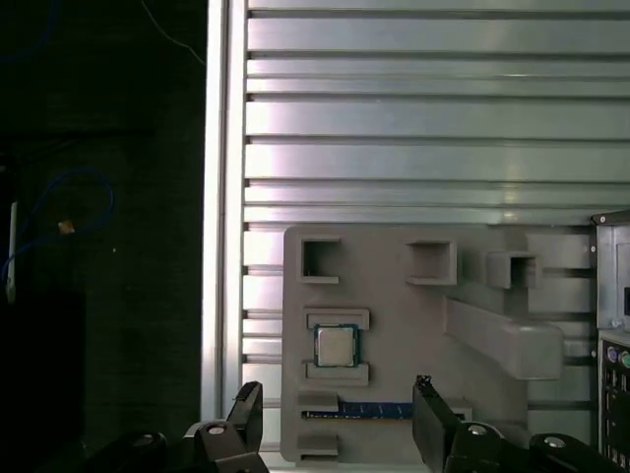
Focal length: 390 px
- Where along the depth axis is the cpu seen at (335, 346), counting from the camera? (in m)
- around 0.333 meters
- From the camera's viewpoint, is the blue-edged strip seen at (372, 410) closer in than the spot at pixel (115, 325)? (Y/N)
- Y
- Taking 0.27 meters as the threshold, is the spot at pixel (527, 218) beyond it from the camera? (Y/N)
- Y
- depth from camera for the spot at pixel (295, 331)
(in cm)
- around 34.7 centimeters
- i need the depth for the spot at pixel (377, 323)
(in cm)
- around 34.7 centimeters
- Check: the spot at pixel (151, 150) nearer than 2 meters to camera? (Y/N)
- Y
